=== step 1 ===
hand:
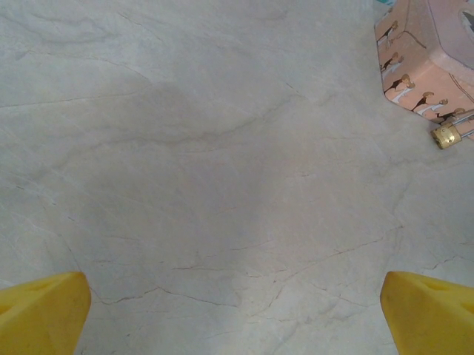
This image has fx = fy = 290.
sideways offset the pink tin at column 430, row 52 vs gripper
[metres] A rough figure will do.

Right by 0.24 metres

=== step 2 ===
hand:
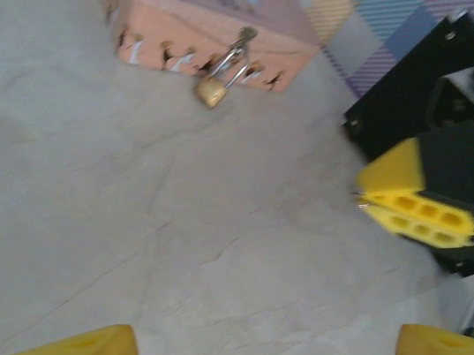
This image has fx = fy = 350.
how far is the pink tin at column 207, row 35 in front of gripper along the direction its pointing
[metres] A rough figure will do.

Roughly 0.34 metres

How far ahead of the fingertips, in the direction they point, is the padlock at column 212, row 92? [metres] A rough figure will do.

Roughly 0.34 metres

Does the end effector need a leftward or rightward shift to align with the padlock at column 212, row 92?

Left

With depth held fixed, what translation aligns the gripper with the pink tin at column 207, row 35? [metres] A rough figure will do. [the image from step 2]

Left by 0.06 metres, up by 0.08 metres

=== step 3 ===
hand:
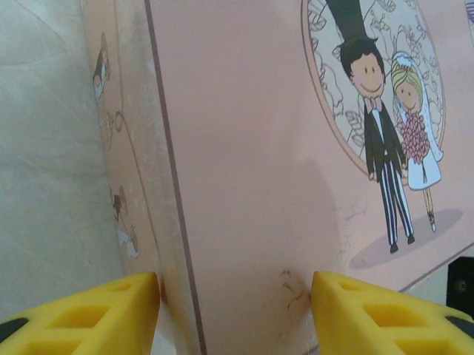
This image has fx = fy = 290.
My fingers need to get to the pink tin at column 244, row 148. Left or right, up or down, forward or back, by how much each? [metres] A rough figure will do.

Right by 0.00 metres, up by 0.04 metres, forward by 0.02 metres

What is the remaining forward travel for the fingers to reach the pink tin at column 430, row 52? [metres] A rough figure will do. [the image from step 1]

Roughly 0.31 metres

